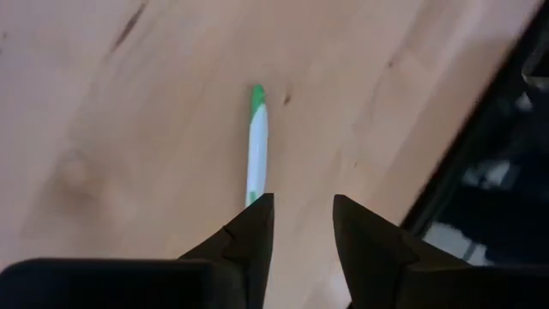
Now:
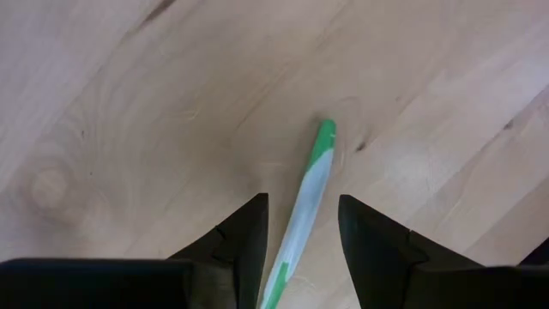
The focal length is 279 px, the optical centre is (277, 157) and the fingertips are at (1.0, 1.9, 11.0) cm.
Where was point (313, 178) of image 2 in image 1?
[257, 126]
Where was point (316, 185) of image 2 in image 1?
[260, 131]
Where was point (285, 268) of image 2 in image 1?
[254, 194]
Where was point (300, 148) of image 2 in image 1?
[243, 108]
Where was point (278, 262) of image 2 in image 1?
[248, 192]
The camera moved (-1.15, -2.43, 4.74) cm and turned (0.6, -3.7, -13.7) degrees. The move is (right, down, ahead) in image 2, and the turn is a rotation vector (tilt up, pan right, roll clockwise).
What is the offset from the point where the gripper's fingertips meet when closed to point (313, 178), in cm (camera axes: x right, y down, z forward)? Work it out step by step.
Same point in image 1: (257, 126)
Lens distortion: small
With the camera's turn undone = (257, 126) rotated by (-0.6, 3.7, 13.7) degrees = (282, 127)
Shift in y = 127 − 178 = -51 px
Pixels from centre = 127 − 157 = -30 px
Depth = (focal length × move down − pixels from centre × move ahead) ÷ shift = (279 × (-2.43) − (-30) × 4.74) ÷ (-51) = (-677.97 − (-142.2)) ÷ (-51) = -535.77 ÷ (-51) = 10.5 cm
Right of the camera = (x − centre x) × depth ÷ focal length = (313 − 277) × 10.5 ÷ 279 = 1.4 cm
Down from the camera = (y − centre y) × depth ÷ focal length = (178 − 157) × 10.5 ÷ 279 = 0.8 cm
From the fingertips = (right, down, depth) − fingertips = (1.4, 0.8, 10.5) − (1.0, 1.9, 11.0) = (0.4, -1.1, -0.5) cm
Between the fingers? maybe
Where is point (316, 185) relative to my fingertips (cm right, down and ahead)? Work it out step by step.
Same point in image 1: (260, 131)
Lens distortion: small
With the camera's turn undone = (260, 131) rotated by (-0.6, 3.7, 13.7) degrees = (284, 133)
Shift in y = 133 − 185 = -52 px
Pixels from centre = 133 − 157 = -24 px
Depth = (focal length × move down − pixels from centre × move ahead) ÷ shift = (279 × (-2.43) − (-24) × 4.74) ÷ (-52) = (-677.97 − (-113.76)) ÷ (-52) = -564.21 ÷ (-52) = 10.9 cm
Right of the camera = (x − centre x) × depth ÷ focal length = (316 − 277) × 10.9 ÷ 279 = 1.5 cm
Down from the camera = (y − centre y) × depth ÷ focal length = (185 − 157) × 10.9 ÷ 279 = 1.1 cm
From the fingertips = (right, down, depth) − fingertips = (1.5, 1.1, 10.9) − (1.0, 1.9, 11.0) = (0.5, -0.8, -0.1) cm
Between the fingers? yes
